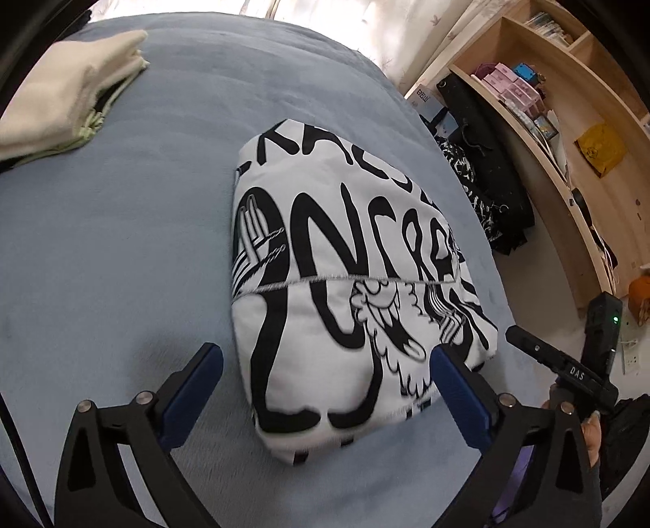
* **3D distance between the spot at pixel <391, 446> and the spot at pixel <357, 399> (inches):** 4
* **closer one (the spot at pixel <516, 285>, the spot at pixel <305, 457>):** spot at pixel <305, 457>
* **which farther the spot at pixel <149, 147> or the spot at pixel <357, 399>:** spot at pixel <149, 147>
